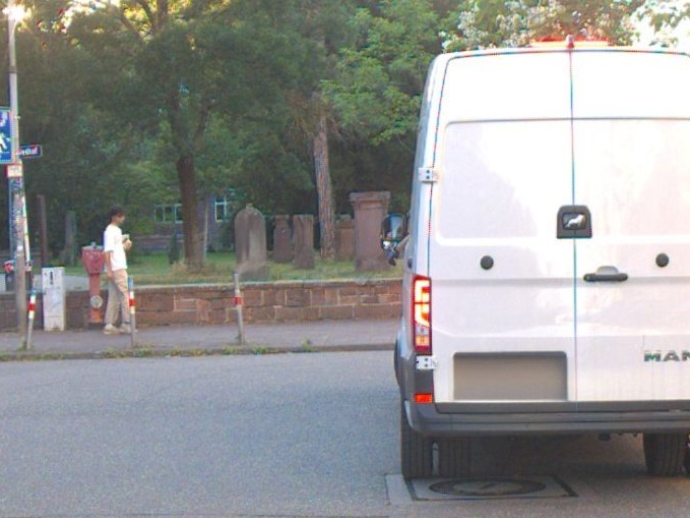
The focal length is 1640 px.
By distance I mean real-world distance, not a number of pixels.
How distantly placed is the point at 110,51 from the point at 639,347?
112 feet

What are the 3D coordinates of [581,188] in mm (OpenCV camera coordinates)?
(1363, -382, 9402)

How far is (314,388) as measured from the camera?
16587 millimetres

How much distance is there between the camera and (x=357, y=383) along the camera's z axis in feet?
55.4

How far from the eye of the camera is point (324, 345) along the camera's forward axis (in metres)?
22.6

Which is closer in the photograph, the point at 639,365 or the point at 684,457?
the point at 639,365

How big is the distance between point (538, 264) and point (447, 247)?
53 centimetres

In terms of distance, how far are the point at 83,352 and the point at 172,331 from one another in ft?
8.21

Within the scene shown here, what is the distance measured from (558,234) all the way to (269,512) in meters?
2.23

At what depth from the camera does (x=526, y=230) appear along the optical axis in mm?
9421

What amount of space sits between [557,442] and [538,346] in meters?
1.31

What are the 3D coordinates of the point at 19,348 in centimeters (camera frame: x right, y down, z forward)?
(-464, 122, 2367)

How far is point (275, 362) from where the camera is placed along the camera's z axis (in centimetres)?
1988

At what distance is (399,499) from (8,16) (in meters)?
42.2

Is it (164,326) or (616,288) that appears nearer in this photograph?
(616,288)

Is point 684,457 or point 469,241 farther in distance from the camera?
point 684,457

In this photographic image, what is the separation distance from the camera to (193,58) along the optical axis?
4066 centimetres

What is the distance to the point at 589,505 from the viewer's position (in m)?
9.28

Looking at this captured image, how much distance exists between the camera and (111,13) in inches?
1658

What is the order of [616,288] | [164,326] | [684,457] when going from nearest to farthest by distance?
[616,288]
[684,457]
[164,326]

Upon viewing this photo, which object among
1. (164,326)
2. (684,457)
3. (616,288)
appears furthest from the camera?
(164,326)

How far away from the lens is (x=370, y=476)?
10625mm

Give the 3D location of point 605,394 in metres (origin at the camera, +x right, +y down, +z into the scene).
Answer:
(1.50, 0.74, 9.39)
